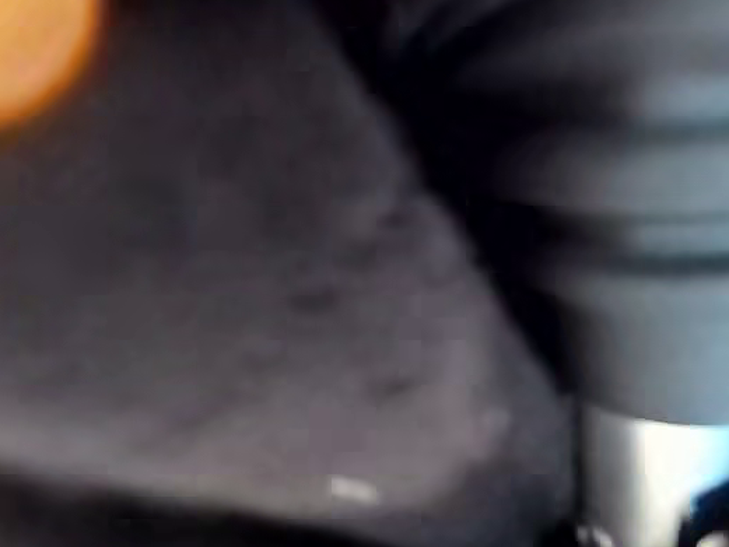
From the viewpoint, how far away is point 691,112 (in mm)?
57

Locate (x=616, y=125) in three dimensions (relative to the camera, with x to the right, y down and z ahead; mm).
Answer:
(35, -21, 61)

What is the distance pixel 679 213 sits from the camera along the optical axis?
62 millimetres

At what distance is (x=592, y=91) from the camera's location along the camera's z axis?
6.1cm

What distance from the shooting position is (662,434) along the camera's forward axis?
74 mm

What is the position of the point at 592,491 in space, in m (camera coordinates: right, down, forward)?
(0.047, 0.045, 0.087)

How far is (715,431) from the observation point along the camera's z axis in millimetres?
77

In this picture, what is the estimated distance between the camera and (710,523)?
0.087 m

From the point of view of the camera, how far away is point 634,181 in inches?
2.43

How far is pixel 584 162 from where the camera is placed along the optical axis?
0.212ft

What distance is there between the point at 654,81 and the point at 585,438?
6.4 cm

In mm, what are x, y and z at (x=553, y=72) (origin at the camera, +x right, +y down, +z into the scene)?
(26, -28, 62)

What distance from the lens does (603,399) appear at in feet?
0.251
